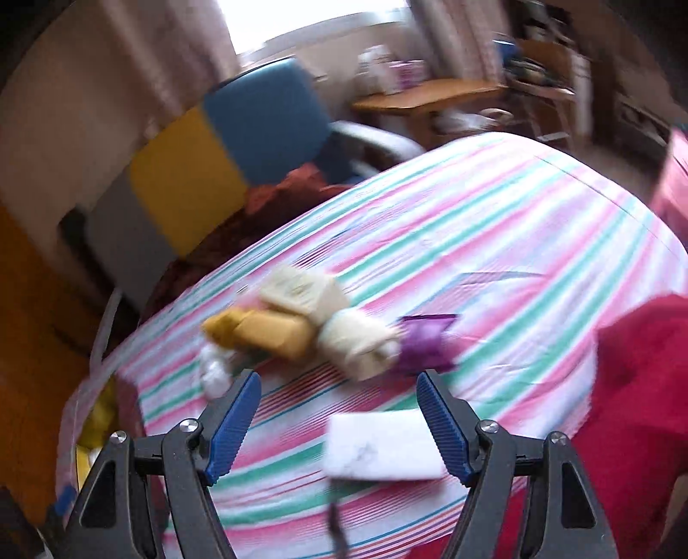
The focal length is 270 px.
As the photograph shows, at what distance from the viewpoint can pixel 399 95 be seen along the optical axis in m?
0.80

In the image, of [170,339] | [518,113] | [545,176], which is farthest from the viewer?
[518,113]

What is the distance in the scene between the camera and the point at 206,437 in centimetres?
6.9

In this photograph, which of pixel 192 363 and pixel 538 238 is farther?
pixel 192 363

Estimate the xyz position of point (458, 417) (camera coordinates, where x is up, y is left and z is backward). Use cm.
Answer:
(-4.1, -4.2, -7.9)

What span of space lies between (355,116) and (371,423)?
1.30m

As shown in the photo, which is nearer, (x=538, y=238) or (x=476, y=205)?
(x=538, y=238)

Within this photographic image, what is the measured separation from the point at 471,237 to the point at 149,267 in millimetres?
1120

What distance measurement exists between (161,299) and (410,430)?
750mm

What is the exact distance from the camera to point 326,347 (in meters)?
0.25

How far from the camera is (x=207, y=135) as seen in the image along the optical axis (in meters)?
0.71

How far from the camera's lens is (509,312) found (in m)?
0.22

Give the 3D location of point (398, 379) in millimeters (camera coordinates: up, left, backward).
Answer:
(-72, -55, -228)

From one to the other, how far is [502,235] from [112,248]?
1.27m

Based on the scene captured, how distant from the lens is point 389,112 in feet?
2.39

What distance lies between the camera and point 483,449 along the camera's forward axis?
65 millimetres

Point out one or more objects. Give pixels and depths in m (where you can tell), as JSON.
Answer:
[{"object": "white candy", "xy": [215, 371], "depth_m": 0.273}, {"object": "white flat packet", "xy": [380, 447], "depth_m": 0.178}, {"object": "cream roll", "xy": [359, 342], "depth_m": 0.222}, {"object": "purple packet", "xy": [422, 344], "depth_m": 0.208}, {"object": "wooden side table", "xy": [430, 94], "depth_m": 0.699}, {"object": "red garment", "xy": [636, 404]}]

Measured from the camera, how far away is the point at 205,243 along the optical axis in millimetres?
827
